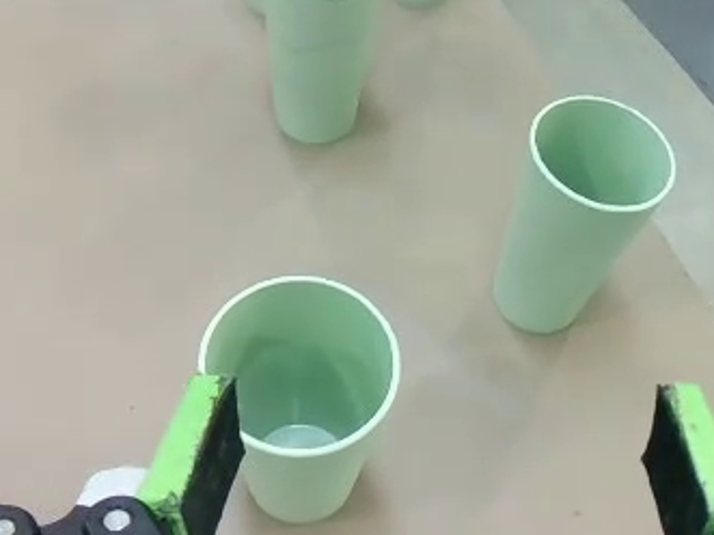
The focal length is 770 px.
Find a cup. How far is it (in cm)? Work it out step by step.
Position in the image: (598, 169)
Edge pixels: (516, 202), (636, 231)
Apparent size = sqrt((636 - 516)^2 + (231 - 202)^2) = 123 px
Actual size ≈ 7.3 cm
Distance = focal length * actual size / apparent size = 770 * 7.3 / 123 = 45.7 cm
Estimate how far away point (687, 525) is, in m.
0.103
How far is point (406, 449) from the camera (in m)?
0.472
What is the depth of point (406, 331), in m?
0.526
